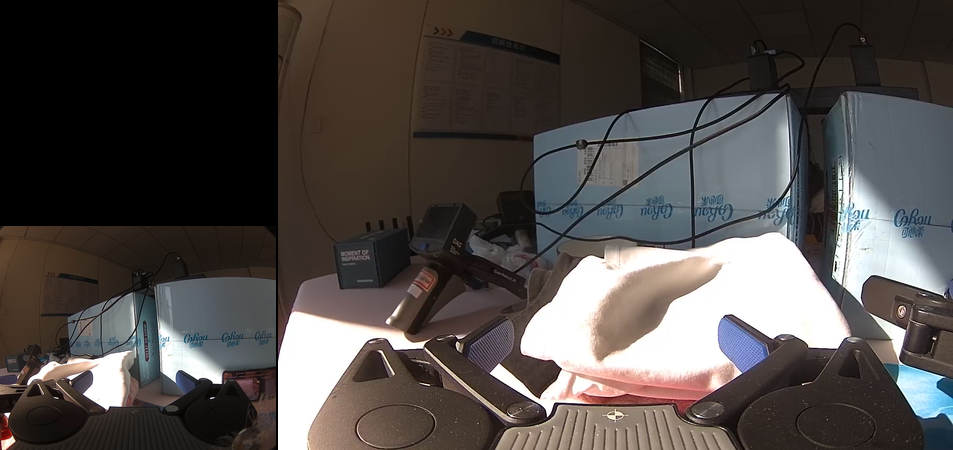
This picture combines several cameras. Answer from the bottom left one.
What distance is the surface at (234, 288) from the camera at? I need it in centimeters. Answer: 20.0 cm
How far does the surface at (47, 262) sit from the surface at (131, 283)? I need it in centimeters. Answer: 229.8 cm
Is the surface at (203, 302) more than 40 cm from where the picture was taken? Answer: nope
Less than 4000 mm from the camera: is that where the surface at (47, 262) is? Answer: yep
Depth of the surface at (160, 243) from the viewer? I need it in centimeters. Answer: 203.0 cm
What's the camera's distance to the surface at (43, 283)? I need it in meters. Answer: 1.550 m
